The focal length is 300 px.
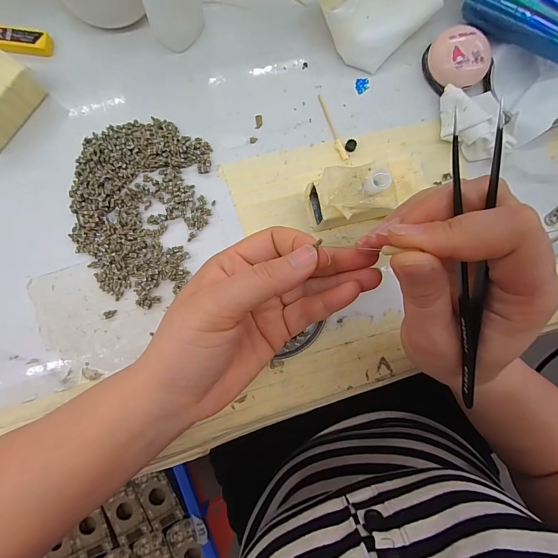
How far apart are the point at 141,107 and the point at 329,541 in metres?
0.338

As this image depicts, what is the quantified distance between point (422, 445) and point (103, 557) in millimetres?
504

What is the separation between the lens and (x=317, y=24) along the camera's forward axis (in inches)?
10.20

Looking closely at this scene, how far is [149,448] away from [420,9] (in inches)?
14.71

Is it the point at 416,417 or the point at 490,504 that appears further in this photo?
the point at 416,417

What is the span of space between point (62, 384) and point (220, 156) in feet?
0.681

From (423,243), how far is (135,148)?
8.72 inches

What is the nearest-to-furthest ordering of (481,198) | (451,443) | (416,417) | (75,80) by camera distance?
1. (481,198)
2. (75,80)
3. (451,443)
4. (416,417)

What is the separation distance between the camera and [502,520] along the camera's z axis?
0.575ft

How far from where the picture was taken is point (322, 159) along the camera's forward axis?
247 mm

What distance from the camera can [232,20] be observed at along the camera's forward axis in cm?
25.5

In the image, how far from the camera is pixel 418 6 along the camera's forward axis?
24.6 cm

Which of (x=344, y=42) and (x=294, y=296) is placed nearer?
(x=294, y=296)

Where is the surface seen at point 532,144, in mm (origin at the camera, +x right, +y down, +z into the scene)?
(216, -114, 258)

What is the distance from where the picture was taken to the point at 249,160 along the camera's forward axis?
245mm

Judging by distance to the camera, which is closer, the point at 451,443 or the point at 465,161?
the point at 465,161

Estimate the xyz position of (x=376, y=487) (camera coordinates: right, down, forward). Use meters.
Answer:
(0.072, 0.155, 0.225)

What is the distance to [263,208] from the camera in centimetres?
24.2

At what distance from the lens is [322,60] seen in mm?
255

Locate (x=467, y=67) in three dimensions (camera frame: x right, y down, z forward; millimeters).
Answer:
(148, -166, 239)

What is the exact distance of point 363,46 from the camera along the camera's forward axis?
0.245 meters

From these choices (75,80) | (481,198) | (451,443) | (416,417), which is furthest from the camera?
(416,417)

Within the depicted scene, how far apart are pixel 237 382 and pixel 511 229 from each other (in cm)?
14.7
